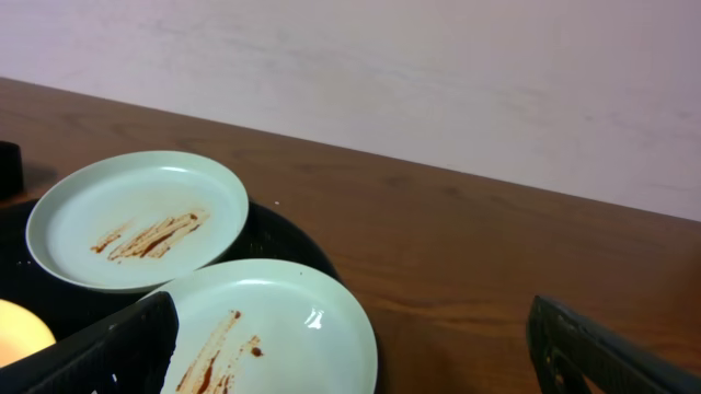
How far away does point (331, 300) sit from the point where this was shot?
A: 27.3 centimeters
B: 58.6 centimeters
A

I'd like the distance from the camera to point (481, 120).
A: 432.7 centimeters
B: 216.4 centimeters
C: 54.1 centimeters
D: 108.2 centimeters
C

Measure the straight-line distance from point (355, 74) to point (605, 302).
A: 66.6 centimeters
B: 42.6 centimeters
B

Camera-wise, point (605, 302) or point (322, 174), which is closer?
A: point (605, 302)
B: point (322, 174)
A

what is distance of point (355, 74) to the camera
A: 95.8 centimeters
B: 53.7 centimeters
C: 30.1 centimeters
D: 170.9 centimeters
B

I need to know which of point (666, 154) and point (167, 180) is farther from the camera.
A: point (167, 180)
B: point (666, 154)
B

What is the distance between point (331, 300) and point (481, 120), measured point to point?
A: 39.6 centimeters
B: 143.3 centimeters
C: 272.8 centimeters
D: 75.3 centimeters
A

